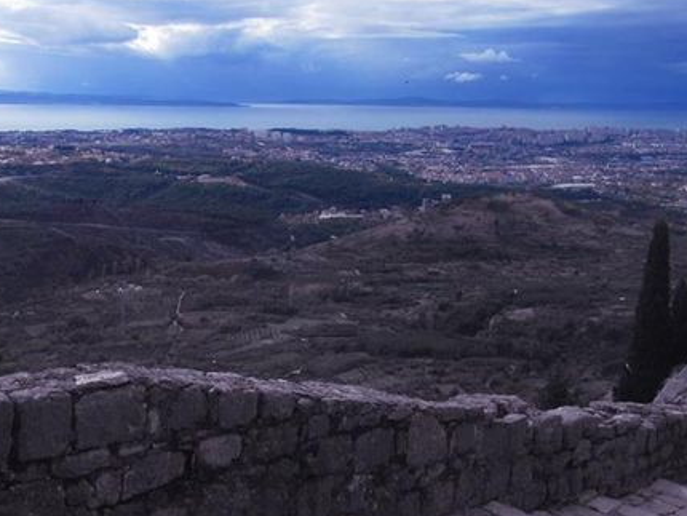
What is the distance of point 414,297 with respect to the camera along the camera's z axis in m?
41.1

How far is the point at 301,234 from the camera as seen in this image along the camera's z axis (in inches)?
2658

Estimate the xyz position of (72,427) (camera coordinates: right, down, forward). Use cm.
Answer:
(-125, 78, 398)

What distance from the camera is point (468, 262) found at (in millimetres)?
53558

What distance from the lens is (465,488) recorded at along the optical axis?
20.5 feet

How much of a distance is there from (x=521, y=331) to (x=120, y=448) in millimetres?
30016

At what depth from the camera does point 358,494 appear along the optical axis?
5330 mm

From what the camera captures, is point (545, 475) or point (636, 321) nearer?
point (545, 475)

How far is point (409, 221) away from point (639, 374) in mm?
41584

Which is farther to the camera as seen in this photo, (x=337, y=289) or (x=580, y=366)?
(x=337, y=289)

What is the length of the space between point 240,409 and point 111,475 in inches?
30.6

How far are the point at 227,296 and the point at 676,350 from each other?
1954 cm

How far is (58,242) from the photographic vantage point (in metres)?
46.6

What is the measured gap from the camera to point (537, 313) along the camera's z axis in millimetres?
35819

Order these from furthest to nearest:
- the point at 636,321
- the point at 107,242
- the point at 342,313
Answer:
1. the point at 107,242
2. the point at 342,313
3. the point at 636,321

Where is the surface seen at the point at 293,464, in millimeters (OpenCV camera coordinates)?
(-284, 1156, 4904)

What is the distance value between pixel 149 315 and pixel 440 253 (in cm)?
2648

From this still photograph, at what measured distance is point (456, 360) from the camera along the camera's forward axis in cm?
2656

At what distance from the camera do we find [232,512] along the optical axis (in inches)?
182

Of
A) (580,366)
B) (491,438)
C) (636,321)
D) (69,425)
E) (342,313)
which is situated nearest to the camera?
(69,425)

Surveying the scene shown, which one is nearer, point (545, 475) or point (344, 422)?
point (344, 422)

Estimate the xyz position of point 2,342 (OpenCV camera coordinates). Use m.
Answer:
(-10.79, 2.68, 27.11)

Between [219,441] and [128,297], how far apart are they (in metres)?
32.4
